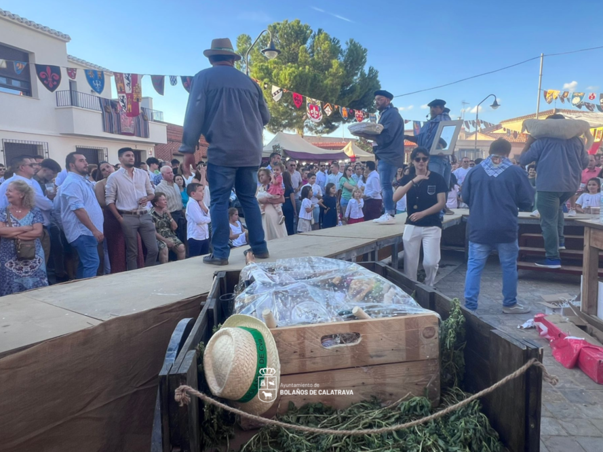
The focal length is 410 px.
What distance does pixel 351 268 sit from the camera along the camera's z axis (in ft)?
9.09

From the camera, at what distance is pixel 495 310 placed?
5.10 m

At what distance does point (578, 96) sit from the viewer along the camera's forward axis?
19.5 metres

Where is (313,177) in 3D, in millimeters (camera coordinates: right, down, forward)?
(368, -1451, 12473)

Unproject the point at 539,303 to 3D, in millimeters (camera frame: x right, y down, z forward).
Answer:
(3127, 1015, 5412)

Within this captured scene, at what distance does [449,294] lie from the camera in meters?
6.02

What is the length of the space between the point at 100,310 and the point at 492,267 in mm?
7173

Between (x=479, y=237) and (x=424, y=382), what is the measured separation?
118 inches

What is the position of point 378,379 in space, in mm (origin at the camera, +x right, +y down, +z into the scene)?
(356, 715, 1922)

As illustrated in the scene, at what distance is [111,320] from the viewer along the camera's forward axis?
7.41ft

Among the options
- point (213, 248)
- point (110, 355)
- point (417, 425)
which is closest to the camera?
point (417, 425)

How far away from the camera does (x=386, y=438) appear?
5.38 ft

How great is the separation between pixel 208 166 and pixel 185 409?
244 centimetres

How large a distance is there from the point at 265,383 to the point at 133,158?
4.55m

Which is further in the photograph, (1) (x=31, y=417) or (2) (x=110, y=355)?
(2) (x=110, y=355)

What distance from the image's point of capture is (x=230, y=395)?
1.60 m

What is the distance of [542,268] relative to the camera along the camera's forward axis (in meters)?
6.18

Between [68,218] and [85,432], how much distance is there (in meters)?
3.18

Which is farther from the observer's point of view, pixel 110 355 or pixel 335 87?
pixel 335 87

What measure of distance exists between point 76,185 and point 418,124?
1570 centimetres

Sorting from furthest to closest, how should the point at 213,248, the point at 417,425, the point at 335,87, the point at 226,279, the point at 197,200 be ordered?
1. the point at 335,87
2. the point at 197,200
3. the point at 213,248
4. the point at 226,279
5. the point at 417,425

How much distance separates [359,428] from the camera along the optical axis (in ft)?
5.65

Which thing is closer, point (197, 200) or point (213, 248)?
point (213, 248)
